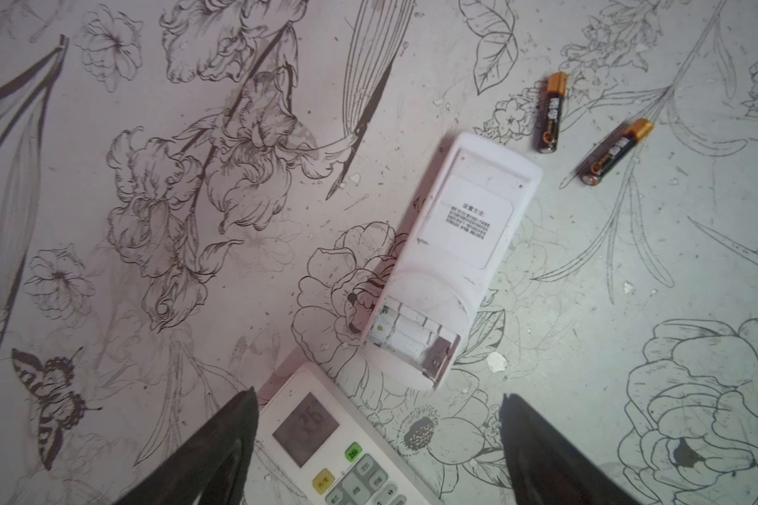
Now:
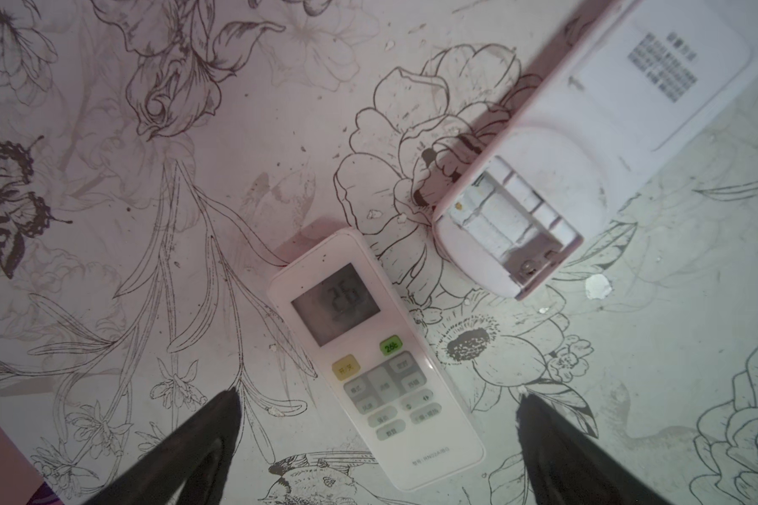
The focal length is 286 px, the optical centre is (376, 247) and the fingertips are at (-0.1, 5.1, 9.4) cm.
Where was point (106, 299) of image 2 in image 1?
[128, 468]
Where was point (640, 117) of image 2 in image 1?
[467, 252]
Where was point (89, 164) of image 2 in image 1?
[115, 360]
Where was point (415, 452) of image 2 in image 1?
out of view
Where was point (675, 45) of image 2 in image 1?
[469, 209]
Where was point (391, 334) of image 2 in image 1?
[351, 442]
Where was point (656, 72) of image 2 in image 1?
[465, 225]
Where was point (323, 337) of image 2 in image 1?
[301, 459]
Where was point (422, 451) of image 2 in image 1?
out of view
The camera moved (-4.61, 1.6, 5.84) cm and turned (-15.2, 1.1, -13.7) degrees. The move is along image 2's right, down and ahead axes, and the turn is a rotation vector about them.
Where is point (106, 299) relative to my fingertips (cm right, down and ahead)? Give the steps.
Same point in image 1: (128, 468)
Lens distortion: small, but non-square pixels can throw off triangulation
Depth ≈ 17.6 cm
Right of the camera ≈ -16.6 cm
Down from the camera ≈ 3.0 cm
Offset = (right, down, depth) − fingertips = (-16.6, 3.0, 17.6) − (-0.1, 5.1, 9.4) = (-16.5, -2.1, 8.2) cm
Would closing now pinch that exact spot? no
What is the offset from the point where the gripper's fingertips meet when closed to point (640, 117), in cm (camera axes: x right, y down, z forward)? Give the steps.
Same point in image 1: (467, 252)
Lens distortion: small
With the camera's turn undone = (467, 252) rotated by (15.2, -1.1, 13.7) degrees = (468, 197)
Shift in x = 468 − 640 = -172 px
Pixels from centre = 468 − 376 = 92 px
Depth = (focal length × move right − pixels from centre × move ahead) ÷ shift = (286 × (-4.61) − 92 × 5.84) ÷ (-172) = (-1318.46 − 537.28) ÷ (-172) = -1855.74 ÷ (-172) = 10.8 cm
Right of the camera ≈ 10.0 cm
Down from the camera ≈ -4.6 cm
Offset = (right, down, depth) − fingertips = (10.0, -4.6, 10.8) − (-0.1, 5.1, 9.4) = (10.1, -9.7, 1.4) cm
Would closing now pinch that exact spot? no
